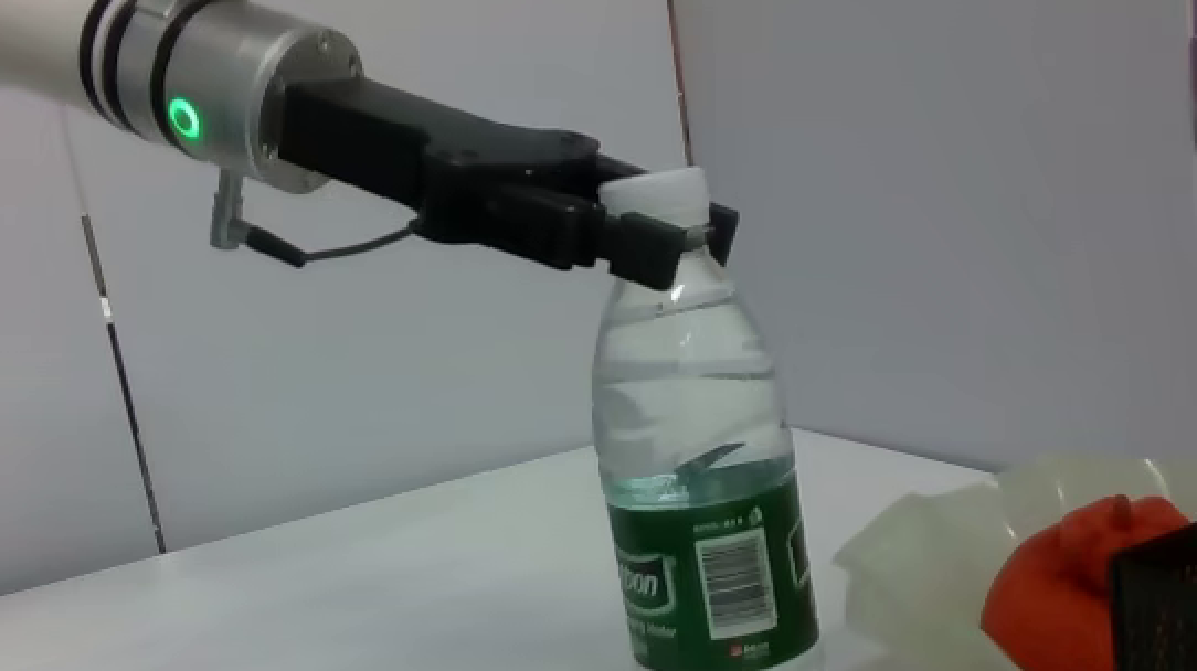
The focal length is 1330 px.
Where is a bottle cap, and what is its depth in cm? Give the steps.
Pixel: (674, 197)
Edge pixels: (599, 197), (707, 197)
Span in the image = 707 - 599 = 108 px
True span ≈ 3.3 cm
Depth = focal length * true span / span in the image = 1330 * 3.3 / 108 = 40.6 cm
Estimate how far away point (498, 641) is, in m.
0.603
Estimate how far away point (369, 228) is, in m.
0.870
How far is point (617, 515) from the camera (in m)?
0.440
